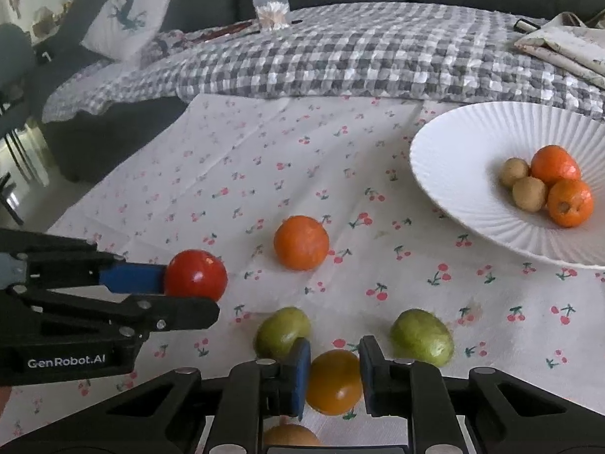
**Question:** Would the claim 'the green fruit at pixel (419, 335) sits to the left of the orange at pixel (301, 244) from the camera's view' be accurate?
(A) no
(B) yes
**Answer:** (A) no

**Question:** For a narrow frame that holds only half the photo, right or left, which half should go in so the part of the white ribbed plate at pixel (458, 152) is included?
(A) right
(B) left
**Answer:** (A) right

**Question:** If the aim is to nudge the orange at pixel (301, 244) so it ends up further from the green fruit at pixel (419, 335), should the gripper contact the orange at pixel (301, 244) on its right or left side from the camera's perspective?
(A) right
(B) left
**Answer:** (A) right

